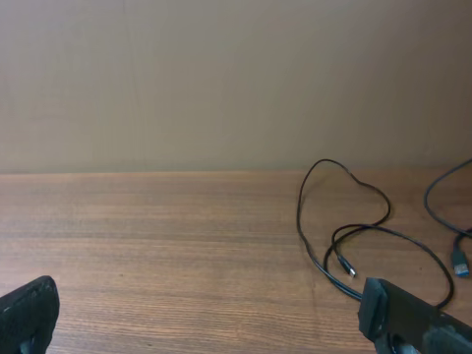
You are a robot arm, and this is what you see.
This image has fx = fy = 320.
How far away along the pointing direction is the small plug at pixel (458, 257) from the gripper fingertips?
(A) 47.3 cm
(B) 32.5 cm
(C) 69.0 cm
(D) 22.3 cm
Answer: D
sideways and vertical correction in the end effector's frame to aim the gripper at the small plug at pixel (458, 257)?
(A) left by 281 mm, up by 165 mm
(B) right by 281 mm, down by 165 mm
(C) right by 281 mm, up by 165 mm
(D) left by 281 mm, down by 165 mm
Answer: B
